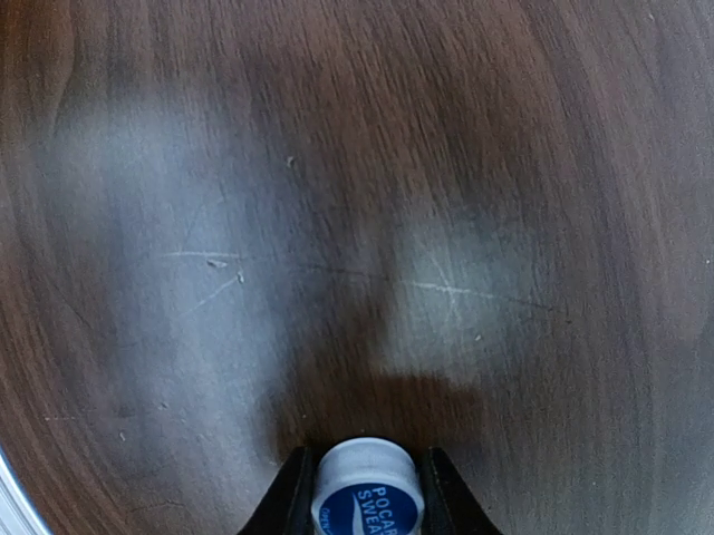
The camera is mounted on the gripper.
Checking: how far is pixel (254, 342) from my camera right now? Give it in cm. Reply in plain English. Somewhere near 8.9 centimetres.
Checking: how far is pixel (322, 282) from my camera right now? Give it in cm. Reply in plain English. Somewhere near 8.8 centimetres.
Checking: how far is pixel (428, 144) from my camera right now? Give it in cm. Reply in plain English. Somewhere near 8.6 centimetres.
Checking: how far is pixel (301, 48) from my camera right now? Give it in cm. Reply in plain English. Somewhere near 8.2 centimetres.
